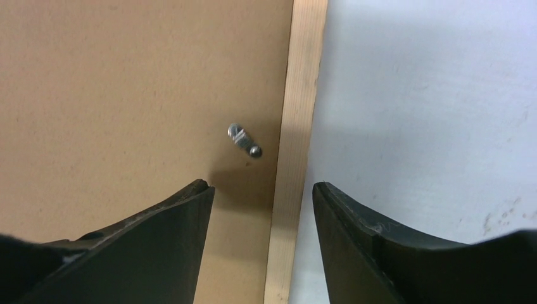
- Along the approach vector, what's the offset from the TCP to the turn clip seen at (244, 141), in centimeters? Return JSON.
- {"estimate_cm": 2.3}
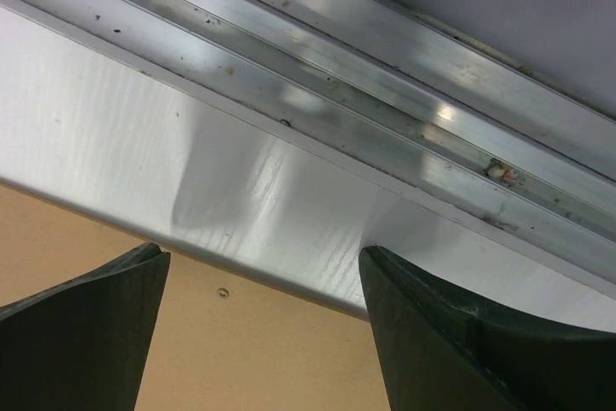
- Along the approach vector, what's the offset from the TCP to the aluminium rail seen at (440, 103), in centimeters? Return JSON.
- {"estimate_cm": 3.0}
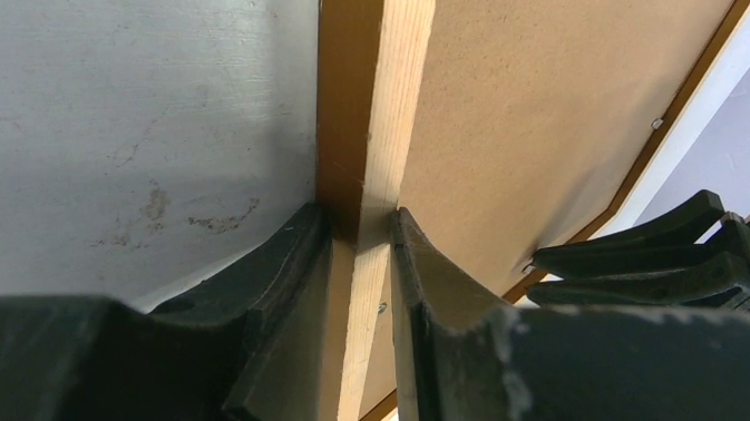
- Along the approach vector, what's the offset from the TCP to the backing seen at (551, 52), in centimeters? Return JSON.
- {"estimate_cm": 6.4}
